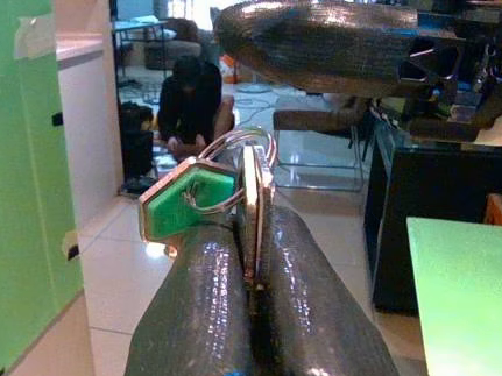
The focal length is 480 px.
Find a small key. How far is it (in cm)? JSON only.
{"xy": [165, 212], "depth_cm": 9.4}
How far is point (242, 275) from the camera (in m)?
0.075
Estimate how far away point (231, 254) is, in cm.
7.7
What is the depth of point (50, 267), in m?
0.589
